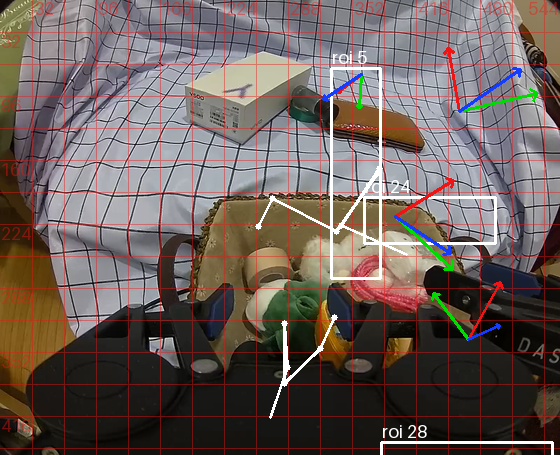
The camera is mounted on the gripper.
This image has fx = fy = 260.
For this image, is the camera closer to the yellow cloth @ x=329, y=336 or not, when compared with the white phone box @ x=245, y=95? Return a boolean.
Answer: True
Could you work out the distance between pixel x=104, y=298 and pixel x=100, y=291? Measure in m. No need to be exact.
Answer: 0.01
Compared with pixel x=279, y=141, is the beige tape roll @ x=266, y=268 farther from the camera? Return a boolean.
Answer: False
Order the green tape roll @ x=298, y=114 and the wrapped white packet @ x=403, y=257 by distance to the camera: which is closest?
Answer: wrapped white packet
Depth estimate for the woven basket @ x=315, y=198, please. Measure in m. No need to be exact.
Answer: 0.26
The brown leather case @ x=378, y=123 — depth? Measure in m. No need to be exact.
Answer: 0.33
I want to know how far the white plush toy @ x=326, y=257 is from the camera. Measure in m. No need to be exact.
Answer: 0.25
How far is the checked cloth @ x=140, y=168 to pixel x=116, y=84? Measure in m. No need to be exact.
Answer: 0.22
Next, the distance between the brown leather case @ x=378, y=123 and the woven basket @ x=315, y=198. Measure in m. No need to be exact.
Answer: 0.18
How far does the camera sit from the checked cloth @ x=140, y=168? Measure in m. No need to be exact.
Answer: 0.26
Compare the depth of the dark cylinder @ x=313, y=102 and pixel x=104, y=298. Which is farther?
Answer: dark cylinder @ x=313, y=102
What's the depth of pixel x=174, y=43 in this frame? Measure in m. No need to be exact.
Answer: 0.40
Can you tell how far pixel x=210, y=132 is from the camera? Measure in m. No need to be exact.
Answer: 0.31
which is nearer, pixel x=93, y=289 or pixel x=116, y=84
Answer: pixel x=93, y=289
